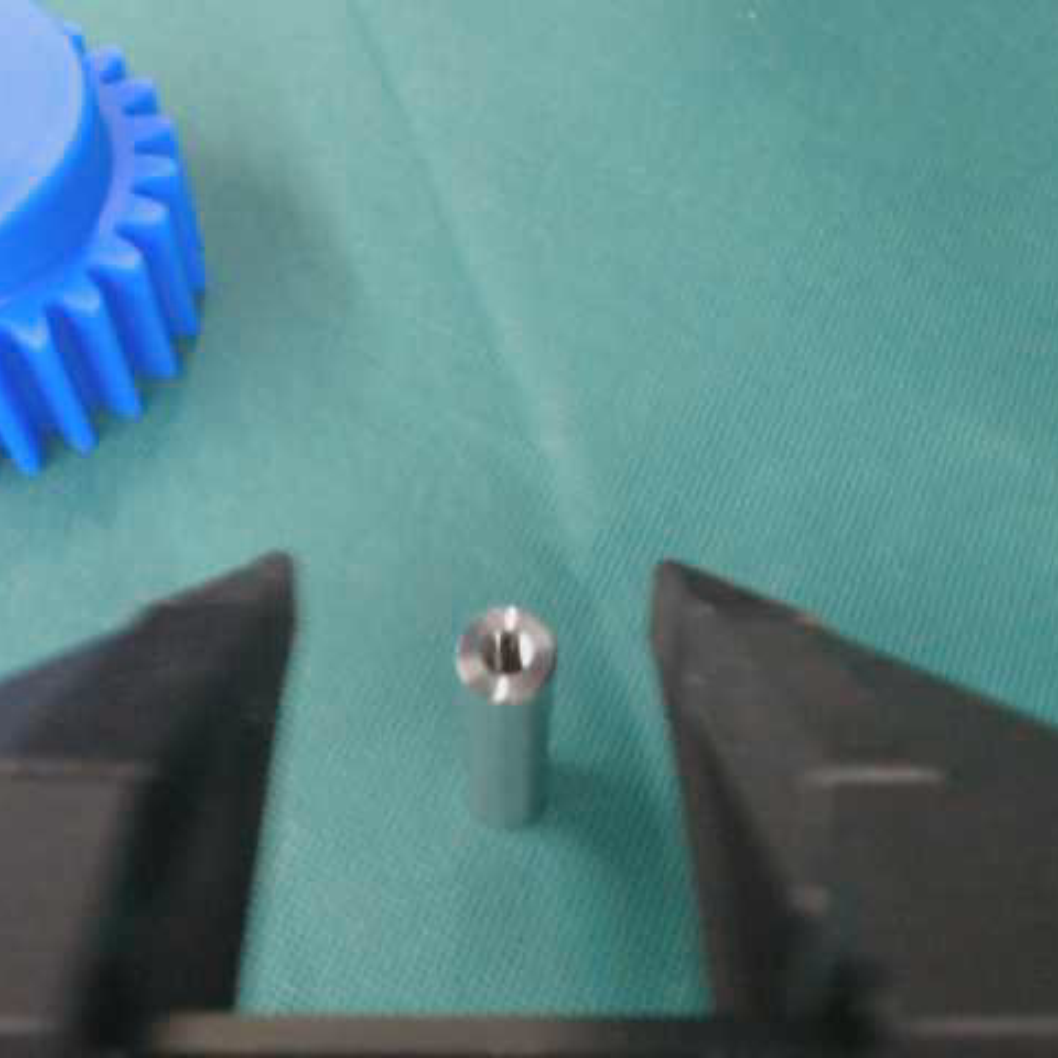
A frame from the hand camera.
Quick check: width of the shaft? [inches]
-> 0.4 inches.
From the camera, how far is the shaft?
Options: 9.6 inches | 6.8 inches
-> 6.8 inches
